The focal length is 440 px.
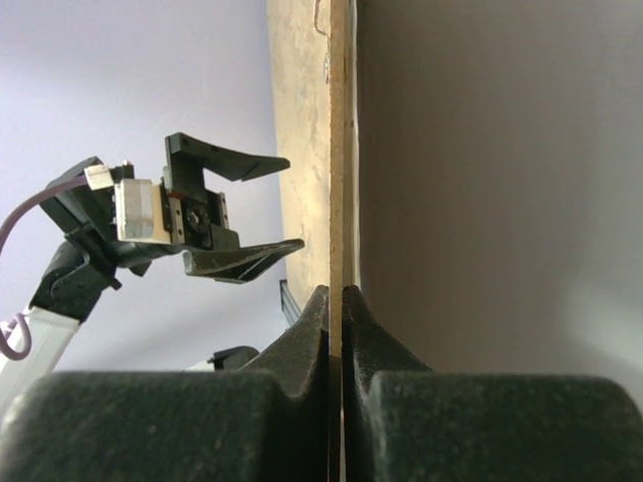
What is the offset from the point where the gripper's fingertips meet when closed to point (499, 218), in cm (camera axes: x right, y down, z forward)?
(8.1, -2.9, 5.8)

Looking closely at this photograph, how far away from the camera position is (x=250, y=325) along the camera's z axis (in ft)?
3.082

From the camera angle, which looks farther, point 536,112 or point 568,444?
point 536,112

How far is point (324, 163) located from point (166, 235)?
197 millimetres

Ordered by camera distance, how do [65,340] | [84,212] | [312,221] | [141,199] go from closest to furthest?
[141,199]
[84,212]
[65,340]
[312,221]

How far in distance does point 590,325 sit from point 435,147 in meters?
0.137

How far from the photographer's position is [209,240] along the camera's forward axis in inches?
17.78

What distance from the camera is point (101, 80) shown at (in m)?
0.755

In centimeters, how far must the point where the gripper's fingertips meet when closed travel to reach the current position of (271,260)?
31.3

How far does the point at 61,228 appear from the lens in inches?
17.73

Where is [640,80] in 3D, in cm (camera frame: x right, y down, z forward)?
(10.0, -5.0, 13.1)

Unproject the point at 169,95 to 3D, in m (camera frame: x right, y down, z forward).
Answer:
(-0.268, -0.256, 0.786)

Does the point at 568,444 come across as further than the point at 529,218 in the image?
No

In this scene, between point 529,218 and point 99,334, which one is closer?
point 529,218

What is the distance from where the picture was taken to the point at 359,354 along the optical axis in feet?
0.279

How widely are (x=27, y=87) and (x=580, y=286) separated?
0.854 metres

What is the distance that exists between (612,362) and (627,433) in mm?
151

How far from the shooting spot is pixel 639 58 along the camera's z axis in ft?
0.427

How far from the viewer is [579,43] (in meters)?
0.151

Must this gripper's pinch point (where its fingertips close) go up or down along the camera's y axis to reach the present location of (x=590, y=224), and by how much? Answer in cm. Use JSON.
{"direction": "up", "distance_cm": 2.4}

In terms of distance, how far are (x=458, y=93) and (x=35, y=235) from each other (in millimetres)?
806

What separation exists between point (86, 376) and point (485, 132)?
8.30 inches

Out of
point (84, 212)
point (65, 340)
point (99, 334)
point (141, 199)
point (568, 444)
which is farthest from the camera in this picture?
point (99, 334)

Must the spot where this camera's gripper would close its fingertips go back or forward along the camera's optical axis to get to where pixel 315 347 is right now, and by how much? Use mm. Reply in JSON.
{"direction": "back", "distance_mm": 60}

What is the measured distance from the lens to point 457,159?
0.238 metres

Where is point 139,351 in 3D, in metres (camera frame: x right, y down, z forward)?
(-0.366, 0.224, 0.890)

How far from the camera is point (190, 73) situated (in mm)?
784
